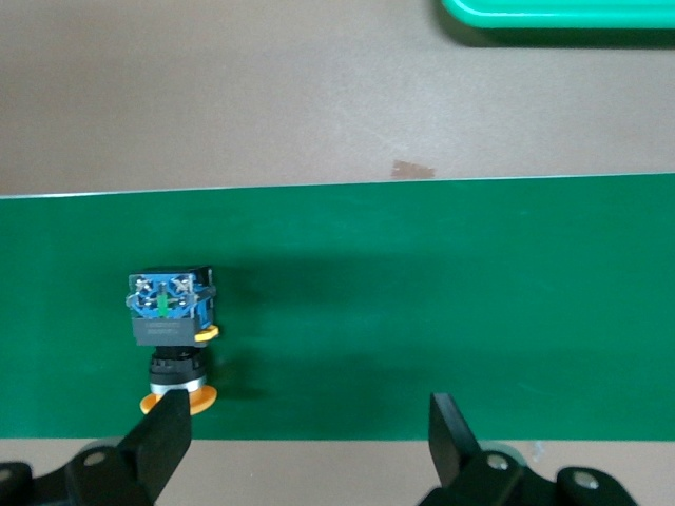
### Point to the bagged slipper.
Can't see any bagged slipper.

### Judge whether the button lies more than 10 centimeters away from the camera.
Yes.

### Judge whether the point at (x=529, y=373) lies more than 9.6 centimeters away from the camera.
Yes.

